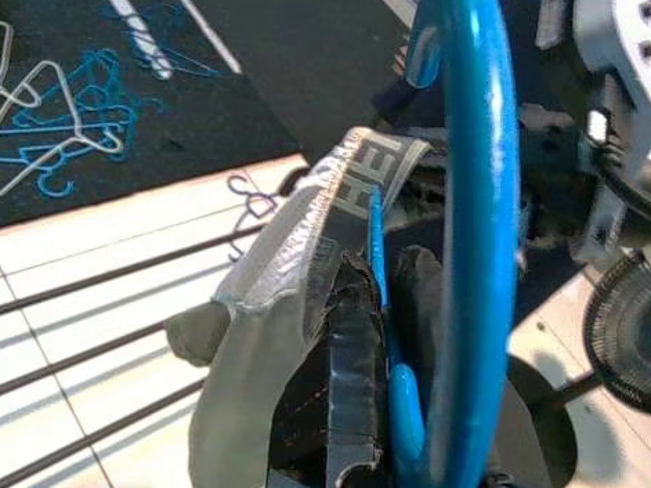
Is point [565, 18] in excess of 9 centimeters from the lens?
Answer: Yes
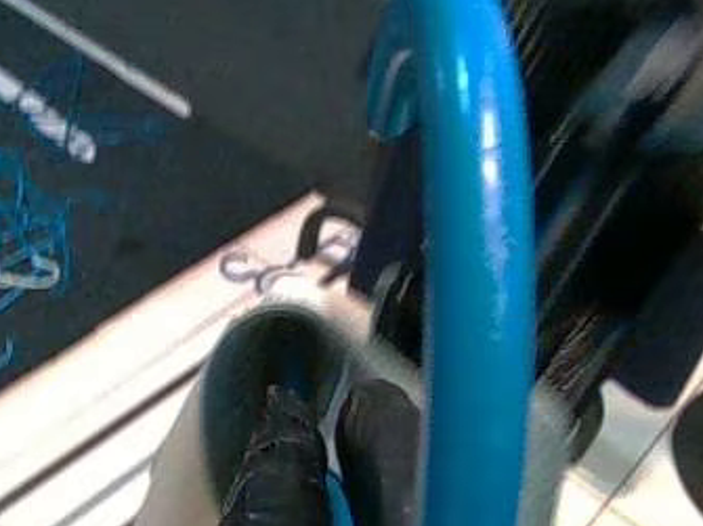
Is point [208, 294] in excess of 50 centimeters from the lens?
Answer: Yes
